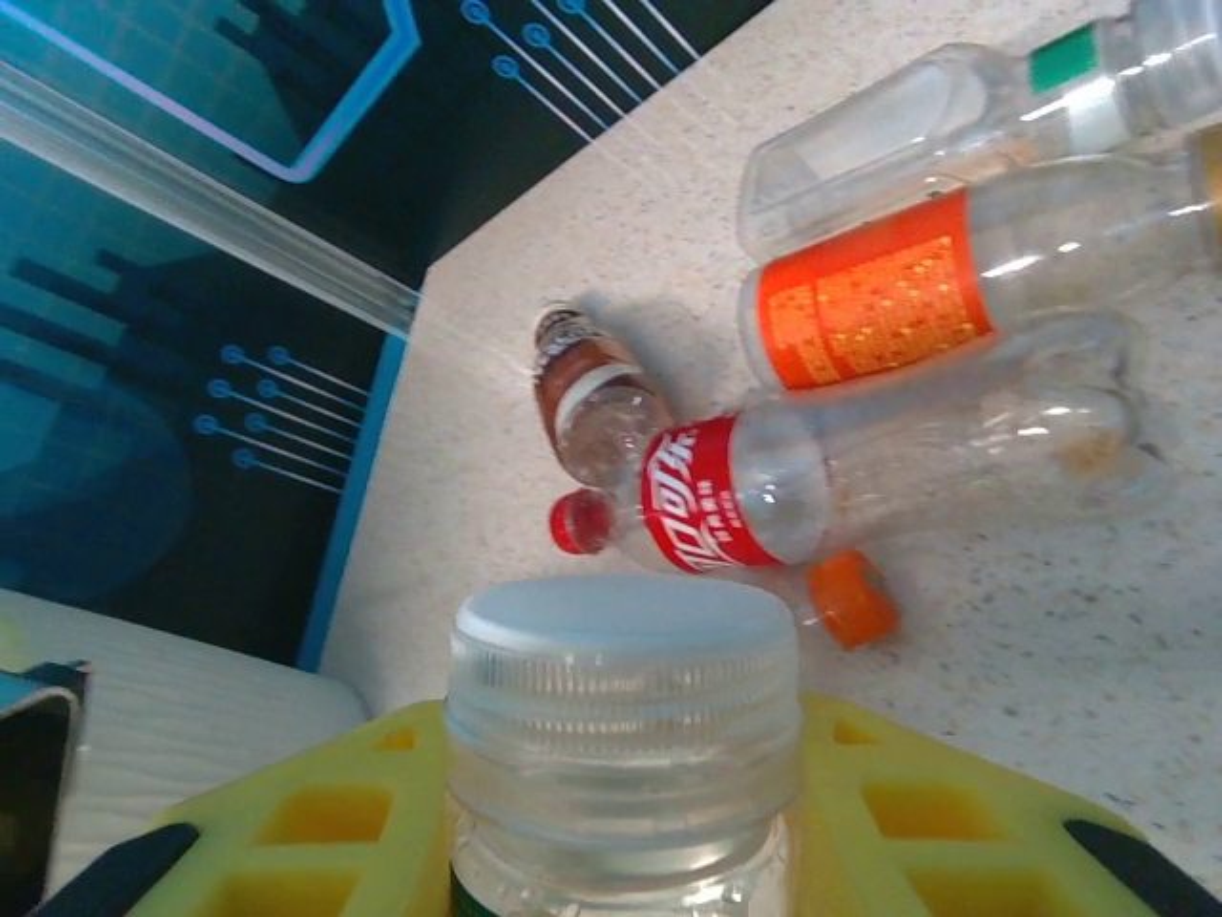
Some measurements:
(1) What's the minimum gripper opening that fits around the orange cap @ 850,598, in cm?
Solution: I'd put it at 2.1 centimeters.
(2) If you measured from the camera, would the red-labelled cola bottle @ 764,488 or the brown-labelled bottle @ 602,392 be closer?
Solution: The red-labelled cola bottle is in front.
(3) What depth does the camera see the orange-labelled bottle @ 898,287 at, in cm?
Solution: About 23.8 centimeters.
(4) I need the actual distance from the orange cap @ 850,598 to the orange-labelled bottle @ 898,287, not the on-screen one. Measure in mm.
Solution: Around 101 millimeters, point to point.
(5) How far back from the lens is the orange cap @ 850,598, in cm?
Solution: I'd estimate 23.9 centimeters.
